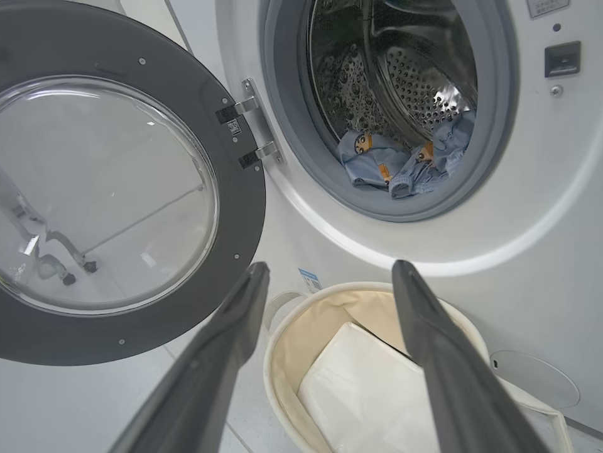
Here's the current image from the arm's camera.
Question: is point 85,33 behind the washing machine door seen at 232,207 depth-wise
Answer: no

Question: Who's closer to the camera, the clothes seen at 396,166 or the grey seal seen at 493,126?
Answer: the grey seal

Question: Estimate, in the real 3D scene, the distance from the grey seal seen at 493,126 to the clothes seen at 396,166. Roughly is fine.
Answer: 21 cm

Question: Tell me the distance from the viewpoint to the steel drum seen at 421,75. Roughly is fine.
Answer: 60 cm

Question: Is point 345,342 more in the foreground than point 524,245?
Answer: no

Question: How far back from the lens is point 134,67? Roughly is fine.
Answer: 40 cm

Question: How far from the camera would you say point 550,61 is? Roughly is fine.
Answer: 21 cm

